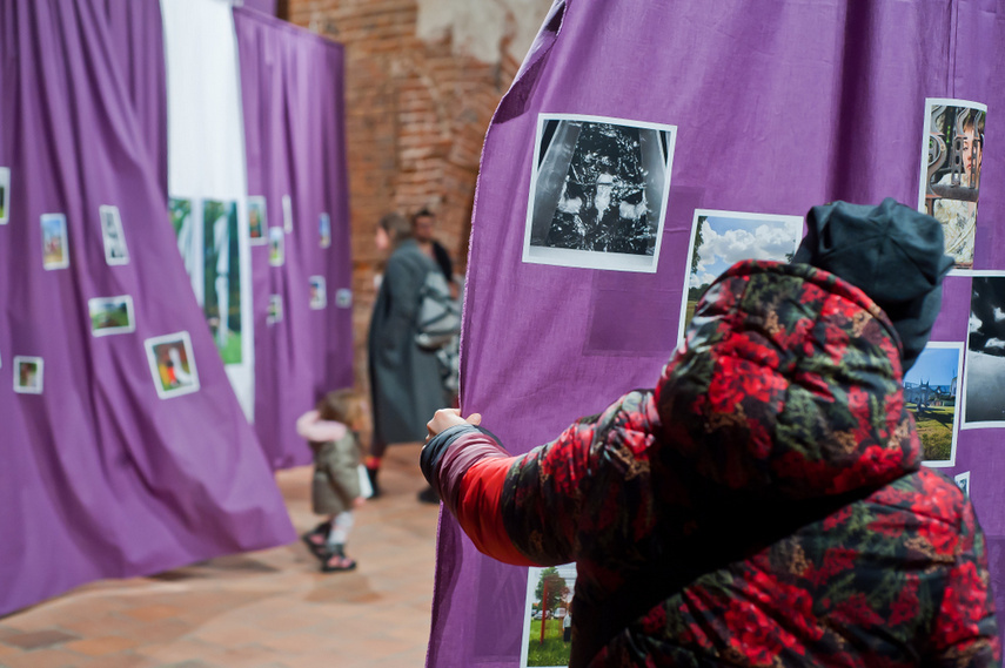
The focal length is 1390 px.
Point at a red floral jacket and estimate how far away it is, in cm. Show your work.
Position in the image: (746, 500)
Edges: (427, 472), (977, 524)
Span in the image = sqrt((977 - 427)**2 + (524 - 472)**2) = 552 px
True span ~ 80.0 cm
Distance = focal length * true span / span in the image = 1390 * 80.0 / 552 = 201.4 cm
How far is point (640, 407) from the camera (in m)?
2.07
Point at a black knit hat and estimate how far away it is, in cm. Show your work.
Position in the image: (884, 261)
Edges: (813, 207), (938, 312)
Span in the image = sqrt((938 - 813)**2 + (312 - 207)**2) = 163 px
True span ~ 24.3 cm
Distance = focal length * true span / span in the image = 1390 * 24.3 / 163 = 207.2 cm
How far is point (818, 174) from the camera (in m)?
2.85
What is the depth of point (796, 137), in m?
2.83
